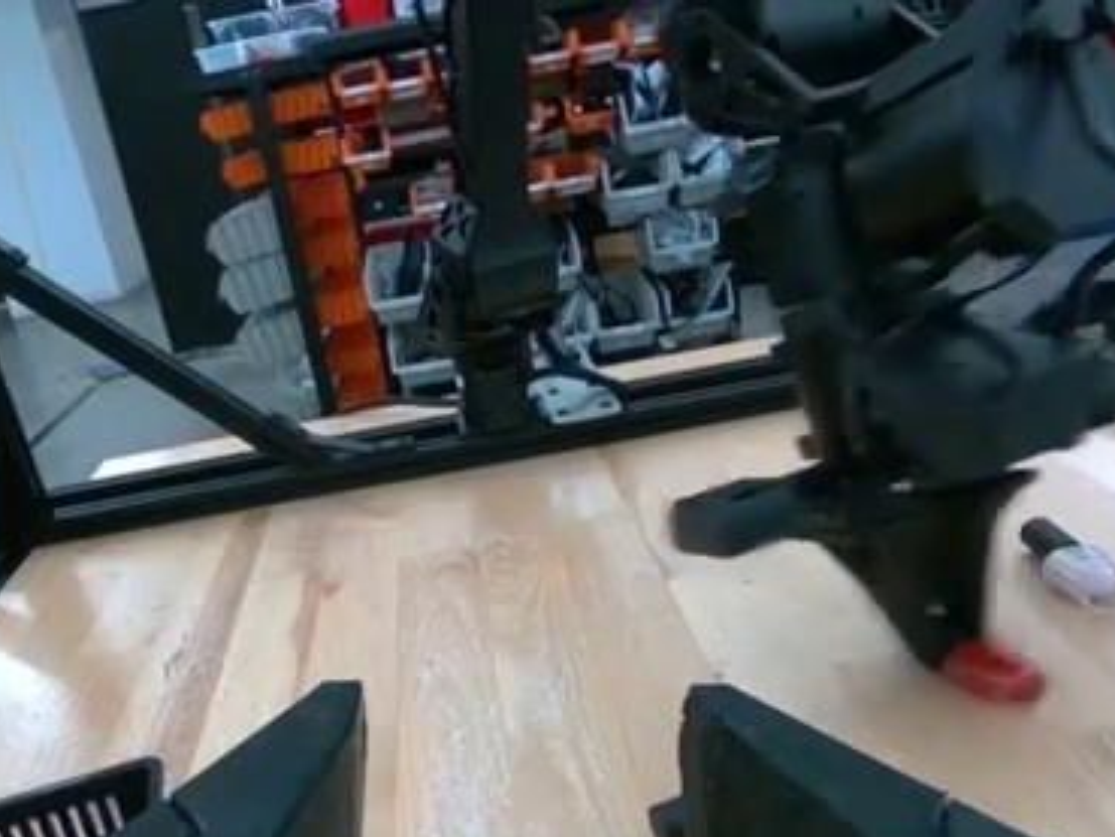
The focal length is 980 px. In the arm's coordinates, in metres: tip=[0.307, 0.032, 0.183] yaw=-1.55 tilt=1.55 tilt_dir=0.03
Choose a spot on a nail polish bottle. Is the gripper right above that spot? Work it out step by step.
Nail polish bottle: at (1077, 569)
Where the gripper would land: below the picture
Offset right in the picture ≈ 0.243 m
Offset up in the picture ≈ 0.293 m
Picture right, in the arm's axes = (cos(yaw), sin(yaw)) = (cos(-1.55), sin(-1.55)) = (0.021, -1.000)
Picture up, in the arm's axes = (-sin(yaw), cos(yaw)) = (1.000, 0.021)
Move = offset right × picture right + offset up × picture up = 0.243 × (0.021, -1.000) + 0.293 × (1.000, 0.021) = (0.298, -0.237) m
New position = tip + move = (0.307, 0.032) + (0.298, -0.237) = (0.605, -0.205) m
Distance to move = √(0.298² + (-0.237)²) = 0.381 m
Lined up (within 0.02 m)? 0.381 ≥ 0.02, so no
